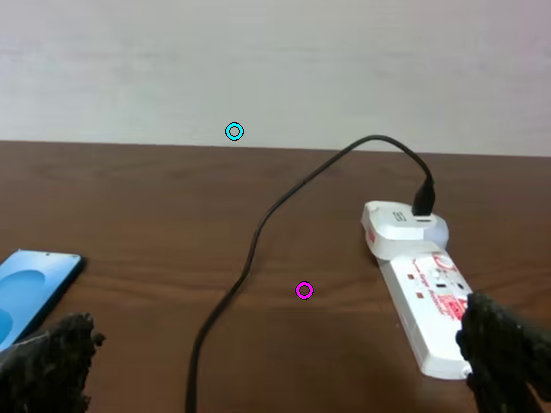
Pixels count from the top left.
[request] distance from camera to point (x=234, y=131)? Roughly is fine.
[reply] approx. 61 cm
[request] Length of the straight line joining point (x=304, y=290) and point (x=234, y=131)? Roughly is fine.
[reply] approx. 35 cm
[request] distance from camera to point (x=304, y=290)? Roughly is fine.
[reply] approx. 34 cm
